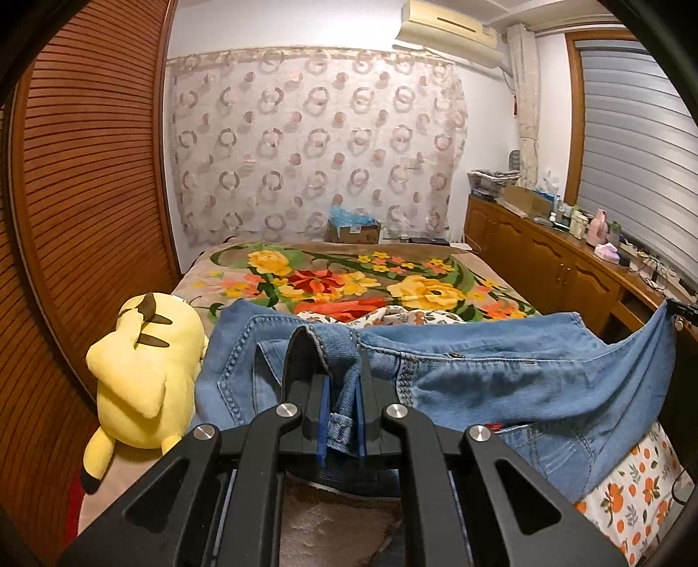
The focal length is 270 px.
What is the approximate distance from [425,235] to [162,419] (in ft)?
6.445

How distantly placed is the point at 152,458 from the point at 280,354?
411mm

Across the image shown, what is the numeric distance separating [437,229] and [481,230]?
13.59 inches

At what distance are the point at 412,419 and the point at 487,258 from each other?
199.4 centimetres

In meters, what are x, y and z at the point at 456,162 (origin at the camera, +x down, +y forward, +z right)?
(-0.974, 1.719, 0.862)

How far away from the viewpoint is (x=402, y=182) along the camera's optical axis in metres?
1.756

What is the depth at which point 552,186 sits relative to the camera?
134.0cm

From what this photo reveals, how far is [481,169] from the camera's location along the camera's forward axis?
1.740m

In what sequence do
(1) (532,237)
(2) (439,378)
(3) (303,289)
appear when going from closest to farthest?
1. (2) (439,378)
2. (3) (303,289)
3. (1) (532,237)

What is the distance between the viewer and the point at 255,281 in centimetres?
89.5

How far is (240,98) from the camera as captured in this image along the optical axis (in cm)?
133.3

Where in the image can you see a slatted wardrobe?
(87, 196)

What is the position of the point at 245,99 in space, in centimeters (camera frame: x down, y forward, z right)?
(-125.8, 134.0, -61.9)

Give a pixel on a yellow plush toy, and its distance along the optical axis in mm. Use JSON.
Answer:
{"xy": [144, 371], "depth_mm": 357}

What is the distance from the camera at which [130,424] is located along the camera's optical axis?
307mm

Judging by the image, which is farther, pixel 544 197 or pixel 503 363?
pixel 544 197

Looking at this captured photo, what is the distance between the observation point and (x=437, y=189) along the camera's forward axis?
5.900ft

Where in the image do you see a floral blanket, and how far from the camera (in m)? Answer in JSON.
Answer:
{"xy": [361, 279], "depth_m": 1.005}

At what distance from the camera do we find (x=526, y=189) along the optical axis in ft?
4.605

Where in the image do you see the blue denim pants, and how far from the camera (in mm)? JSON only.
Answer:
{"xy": [501, 375], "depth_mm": 169}

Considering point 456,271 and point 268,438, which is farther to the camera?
point 456,271
